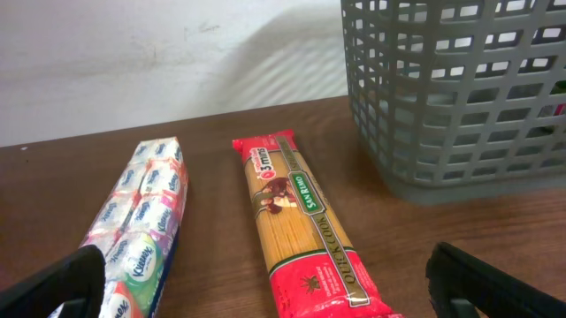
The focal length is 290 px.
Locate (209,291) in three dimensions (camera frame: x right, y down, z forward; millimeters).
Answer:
(-71, 126, 273)

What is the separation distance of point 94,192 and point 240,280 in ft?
0.956

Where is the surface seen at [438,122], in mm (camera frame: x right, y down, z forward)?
(147, -36, 272)

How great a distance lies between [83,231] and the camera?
358 mm

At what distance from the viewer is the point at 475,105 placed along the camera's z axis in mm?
244

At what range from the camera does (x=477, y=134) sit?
10.91 inches

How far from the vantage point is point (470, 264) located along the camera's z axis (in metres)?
0.077

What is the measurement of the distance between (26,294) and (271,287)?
21.9 cm

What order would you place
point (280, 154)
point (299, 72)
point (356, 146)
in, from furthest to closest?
point (299, 72), point (356, 146), point (280, 154)

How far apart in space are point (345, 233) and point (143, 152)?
10.37 inches

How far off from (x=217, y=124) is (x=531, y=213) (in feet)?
1.655

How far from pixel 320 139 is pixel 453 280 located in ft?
1.353

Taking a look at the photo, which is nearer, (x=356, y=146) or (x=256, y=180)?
(x=256, y=180)

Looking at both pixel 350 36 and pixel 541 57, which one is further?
pixel 350 36

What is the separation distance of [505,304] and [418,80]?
21.4cm

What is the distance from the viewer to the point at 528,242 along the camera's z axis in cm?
28.4

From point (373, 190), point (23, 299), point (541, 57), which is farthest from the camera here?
point (373, 190)

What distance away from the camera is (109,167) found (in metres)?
0.480

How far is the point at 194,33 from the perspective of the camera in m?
0.531

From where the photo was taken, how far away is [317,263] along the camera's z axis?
25.0 centimetres

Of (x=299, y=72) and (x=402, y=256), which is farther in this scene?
(x=299, y=72)

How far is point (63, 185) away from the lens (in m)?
0.450

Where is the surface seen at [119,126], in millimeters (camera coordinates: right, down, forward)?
(-344, -70, 602)
